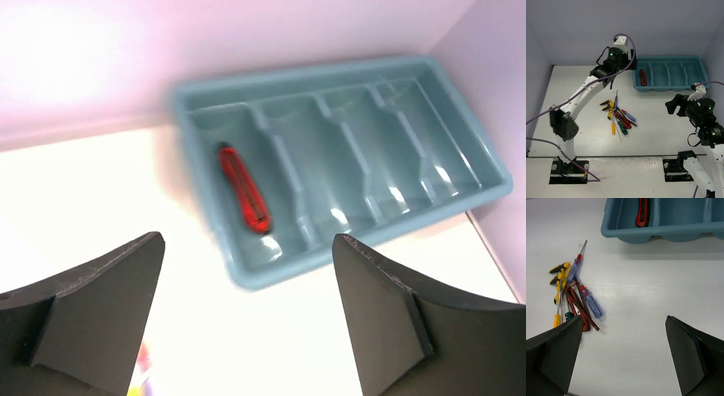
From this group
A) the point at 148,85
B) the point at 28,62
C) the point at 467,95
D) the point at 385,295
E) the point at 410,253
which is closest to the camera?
the point at 385,295

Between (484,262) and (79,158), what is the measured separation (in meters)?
0.700

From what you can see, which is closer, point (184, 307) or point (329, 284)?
point (184, 307)

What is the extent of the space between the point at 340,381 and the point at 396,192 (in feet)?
1.038

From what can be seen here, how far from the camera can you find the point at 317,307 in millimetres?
469

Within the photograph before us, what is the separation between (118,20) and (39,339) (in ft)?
1.292

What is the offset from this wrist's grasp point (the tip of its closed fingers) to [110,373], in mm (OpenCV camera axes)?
(-41, 36, -50)

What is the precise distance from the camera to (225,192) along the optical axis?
483mm

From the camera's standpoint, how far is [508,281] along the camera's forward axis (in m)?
0.585

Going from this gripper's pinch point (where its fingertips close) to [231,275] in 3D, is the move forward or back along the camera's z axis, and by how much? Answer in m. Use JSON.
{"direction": "forward", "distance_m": 0.218}

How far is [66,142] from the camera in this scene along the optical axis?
1.558 ft

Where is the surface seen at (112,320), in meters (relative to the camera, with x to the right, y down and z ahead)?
(-0.047, 0.037, 0.101)

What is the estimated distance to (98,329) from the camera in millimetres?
92

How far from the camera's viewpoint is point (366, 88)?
59.3 cm

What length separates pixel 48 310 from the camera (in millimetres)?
70

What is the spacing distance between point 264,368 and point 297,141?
0.356 m

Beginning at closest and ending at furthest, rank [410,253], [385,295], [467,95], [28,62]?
[385,295]
[28,62]
[410,253]
[467,95]

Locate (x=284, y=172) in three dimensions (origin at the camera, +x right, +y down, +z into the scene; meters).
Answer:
(0.035, -0.045, 0.463)

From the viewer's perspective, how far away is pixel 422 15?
0.549 metres

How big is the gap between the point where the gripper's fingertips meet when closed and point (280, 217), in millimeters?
339

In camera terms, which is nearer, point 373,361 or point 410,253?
point 373,361

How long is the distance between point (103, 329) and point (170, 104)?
1.287 ft

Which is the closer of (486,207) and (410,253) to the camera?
(410,253)

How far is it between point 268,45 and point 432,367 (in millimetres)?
500

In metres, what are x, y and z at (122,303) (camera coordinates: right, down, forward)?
(-0.046, 0.034, 0.107)

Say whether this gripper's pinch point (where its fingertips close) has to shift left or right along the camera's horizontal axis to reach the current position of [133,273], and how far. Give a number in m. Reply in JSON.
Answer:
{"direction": "left", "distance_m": 0.041}

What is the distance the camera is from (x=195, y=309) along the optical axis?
0.429 metres
